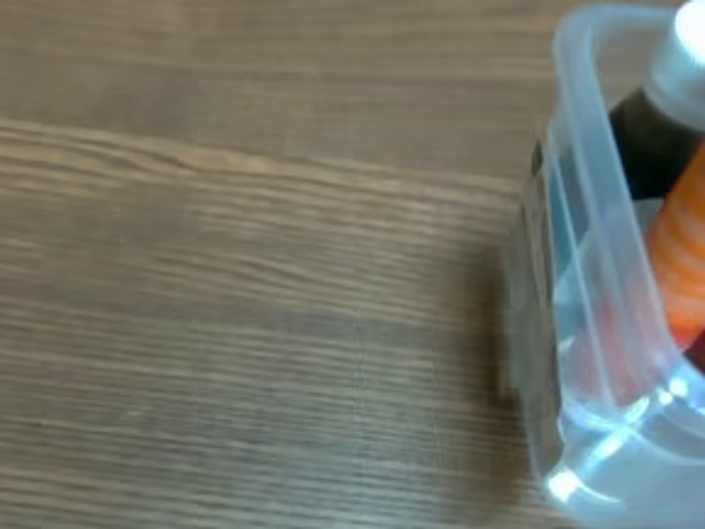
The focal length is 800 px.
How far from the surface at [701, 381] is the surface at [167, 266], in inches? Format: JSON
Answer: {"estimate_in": 7}
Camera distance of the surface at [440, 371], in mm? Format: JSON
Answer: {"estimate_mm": 268}
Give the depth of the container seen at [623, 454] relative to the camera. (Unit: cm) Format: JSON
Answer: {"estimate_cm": 20}
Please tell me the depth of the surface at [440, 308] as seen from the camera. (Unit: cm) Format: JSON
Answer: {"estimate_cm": 28}
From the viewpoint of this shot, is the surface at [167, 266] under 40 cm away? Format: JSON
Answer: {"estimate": true}
